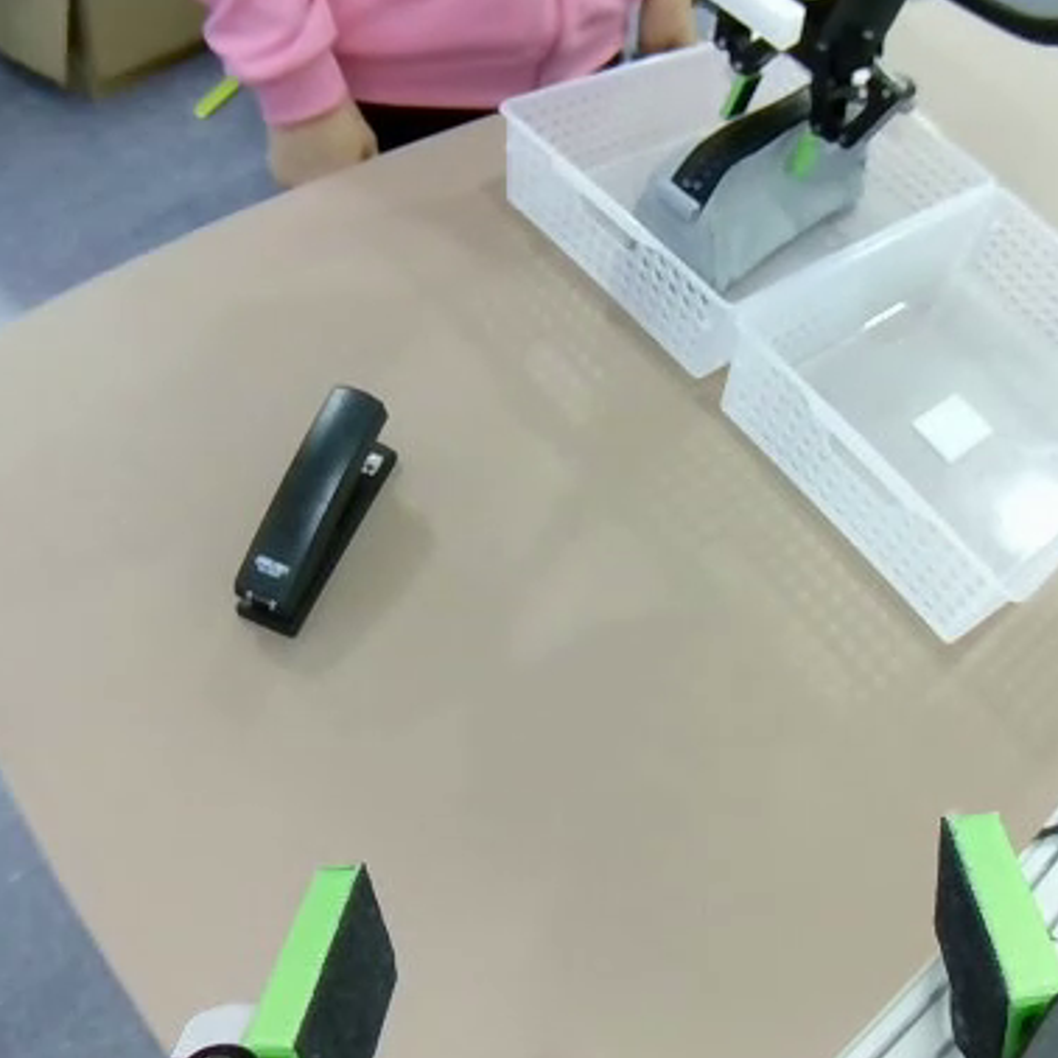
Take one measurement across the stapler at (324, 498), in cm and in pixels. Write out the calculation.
Physical size ~ 12.0 cm
Edges: (259, 623), (376, 399)
Apparent size = sqrt((376 - 259)**2 + (623 - 399)**2) = 253 px
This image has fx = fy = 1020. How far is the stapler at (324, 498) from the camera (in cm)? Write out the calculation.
Distance = focal length * physical size / apparent size = 1020 * 12.0 / 253 = 48.4 cm
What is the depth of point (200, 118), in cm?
201.0
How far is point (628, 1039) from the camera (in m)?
0.411
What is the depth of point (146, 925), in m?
0.403
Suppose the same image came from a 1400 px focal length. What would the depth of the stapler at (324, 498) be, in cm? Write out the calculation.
Distance = focal length * physical size / apparent size = 1400 * 12.0 / 253 = 66.4 cm
